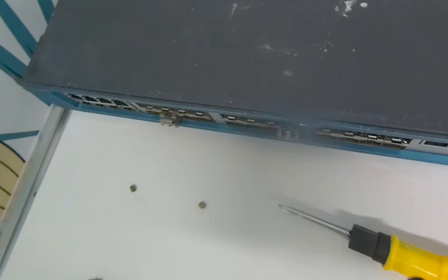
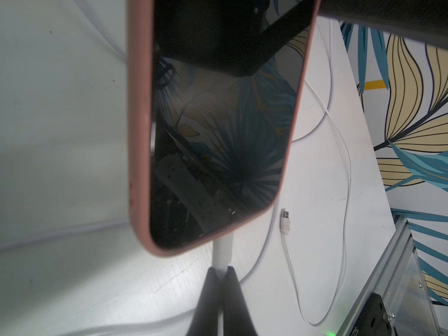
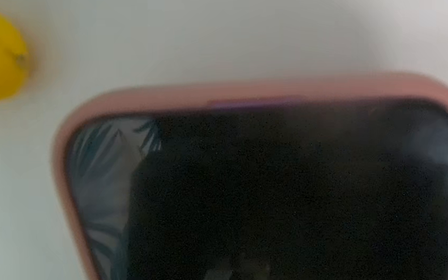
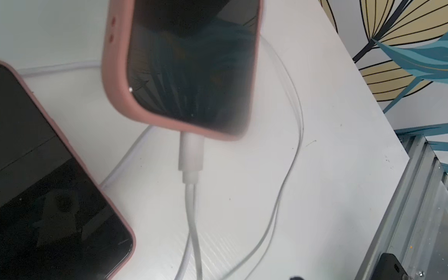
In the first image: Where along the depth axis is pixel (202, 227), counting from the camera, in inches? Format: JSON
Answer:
{"value_in": 8.9}
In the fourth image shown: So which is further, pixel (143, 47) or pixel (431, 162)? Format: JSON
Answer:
{"value": "pixel (431, 162)"}
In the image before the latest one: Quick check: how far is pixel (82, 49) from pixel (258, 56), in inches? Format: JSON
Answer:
{"value_in": 1.5}
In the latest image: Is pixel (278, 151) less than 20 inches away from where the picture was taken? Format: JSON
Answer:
{"value": true}
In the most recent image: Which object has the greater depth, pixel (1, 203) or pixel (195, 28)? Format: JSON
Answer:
{"value": "pixel (1, 203)"}
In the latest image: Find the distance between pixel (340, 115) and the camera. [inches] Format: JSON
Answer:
{"value_in": 13.9}
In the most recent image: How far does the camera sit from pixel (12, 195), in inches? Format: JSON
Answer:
{"value_in": 5.5}
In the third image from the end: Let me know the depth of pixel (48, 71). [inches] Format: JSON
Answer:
{"value_in": 4.9}
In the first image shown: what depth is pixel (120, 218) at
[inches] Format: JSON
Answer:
{"value_in": 9.7}
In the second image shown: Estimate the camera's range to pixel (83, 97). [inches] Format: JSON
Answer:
{"value_in": 5.2}
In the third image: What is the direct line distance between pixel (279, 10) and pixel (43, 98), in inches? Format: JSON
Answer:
{"value_in": 2.2}
